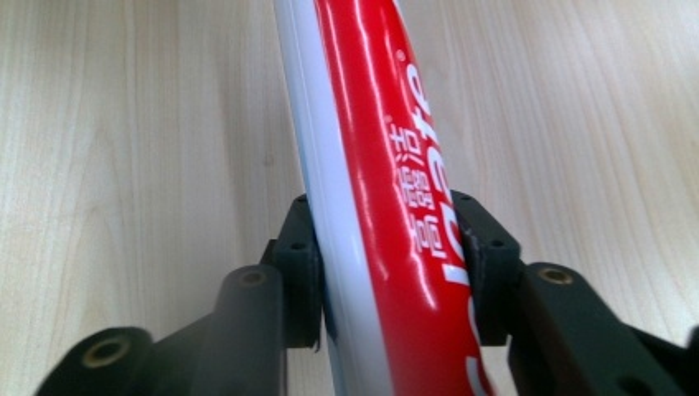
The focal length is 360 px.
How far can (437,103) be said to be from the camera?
0.210 m

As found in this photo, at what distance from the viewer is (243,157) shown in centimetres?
18.2

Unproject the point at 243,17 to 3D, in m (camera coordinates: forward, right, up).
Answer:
(0.205, -0.061, 0.103)

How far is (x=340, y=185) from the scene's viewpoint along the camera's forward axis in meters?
0.077

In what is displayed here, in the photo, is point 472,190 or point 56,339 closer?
point 56,339

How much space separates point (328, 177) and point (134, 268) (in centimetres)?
12.9

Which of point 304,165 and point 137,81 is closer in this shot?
point 304,165

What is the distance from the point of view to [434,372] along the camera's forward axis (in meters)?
0.067

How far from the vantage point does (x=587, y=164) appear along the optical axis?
21.5 cm

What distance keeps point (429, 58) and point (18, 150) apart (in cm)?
21.8

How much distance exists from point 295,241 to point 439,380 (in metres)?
0.039

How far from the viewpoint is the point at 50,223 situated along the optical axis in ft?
0.524

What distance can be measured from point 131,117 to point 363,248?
6.35 inches

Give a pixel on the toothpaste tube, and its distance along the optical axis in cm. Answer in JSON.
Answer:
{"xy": [371, 165], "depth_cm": 7.6}

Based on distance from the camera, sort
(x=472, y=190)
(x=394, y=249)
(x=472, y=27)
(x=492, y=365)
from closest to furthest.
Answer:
(x=394, y=249)
(x=492, y=365)
(x=472, y=190)
(x=472, y=27)

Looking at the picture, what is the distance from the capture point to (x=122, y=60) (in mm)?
186

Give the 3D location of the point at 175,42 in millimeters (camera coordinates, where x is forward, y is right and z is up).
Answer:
(193, -94, 84)

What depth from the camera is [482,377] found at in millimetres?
70
